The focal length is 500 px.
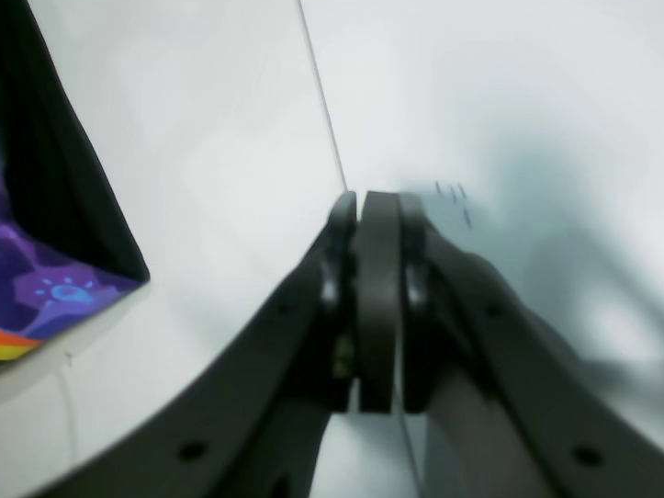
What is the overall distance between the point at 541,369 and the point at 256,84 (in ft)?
0.486

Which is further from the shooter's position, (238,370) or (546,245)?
(546,245)

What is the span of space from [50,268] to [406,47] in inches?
5.77

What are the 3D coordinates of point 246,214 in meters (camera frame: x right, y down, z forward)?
(-0.030, -0.012, 0.186)

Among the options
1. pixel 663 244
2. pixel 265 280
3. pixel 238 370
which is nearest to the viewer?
pixel 238 370

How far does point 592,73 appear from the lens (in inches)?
5.39

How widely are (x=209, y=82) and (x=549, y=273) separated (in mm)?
136

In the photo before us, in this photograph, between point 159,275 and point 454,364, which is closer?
point 454,364

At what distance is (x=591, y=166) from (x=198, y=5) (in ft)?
0.484

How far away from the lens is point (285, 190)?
0.179m

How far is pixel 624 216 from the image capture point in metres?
0.134

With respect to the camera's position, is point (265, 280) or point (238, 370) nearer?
point (238, 370)

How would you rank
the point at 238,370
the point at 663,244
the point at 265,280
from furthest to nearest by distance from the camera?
the point at 265,280 > the point at 663,244 > the point at 238,370

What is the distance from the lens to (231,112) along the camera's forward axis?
7.39 inches

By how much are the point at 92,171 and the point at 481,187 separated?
0.154 metres

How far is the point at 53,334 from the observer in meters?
0.212

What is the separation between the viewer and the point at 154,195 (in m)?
0.204

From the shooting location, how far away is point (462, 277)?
87 mm

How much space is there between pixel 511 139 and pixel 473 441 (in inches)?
3.94

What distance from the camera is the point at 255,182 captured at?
0.184 meters

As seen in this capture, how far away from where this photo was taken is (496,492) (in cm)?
6.7

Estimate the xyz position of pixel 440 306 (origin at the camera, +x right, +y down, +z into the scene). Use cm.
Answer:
(1.9, 1.0, 8.5)

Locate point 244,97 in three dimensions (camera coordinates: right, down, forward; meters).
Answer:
(-0.030, -0.053, 0.185)
